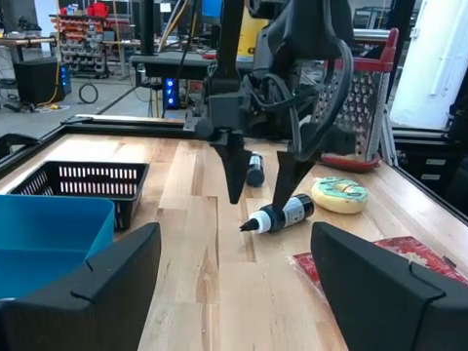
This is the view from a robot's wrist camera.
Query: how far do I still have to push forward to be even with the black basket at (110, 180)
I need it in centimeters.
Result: roughly 34.4 cm
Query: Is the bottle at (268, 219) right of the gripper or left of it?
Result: right
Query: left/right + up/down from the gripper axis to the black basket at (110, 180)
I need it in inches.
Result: 6.2 in to the left / 4.2 in down
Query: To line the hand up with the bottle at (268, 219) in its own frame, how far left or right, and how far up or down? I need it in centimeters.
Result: 6.3 cm to the right / 12.9 cm down
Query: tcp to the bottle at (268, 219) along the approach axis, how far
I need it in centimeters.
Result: roughly 26.0 cm
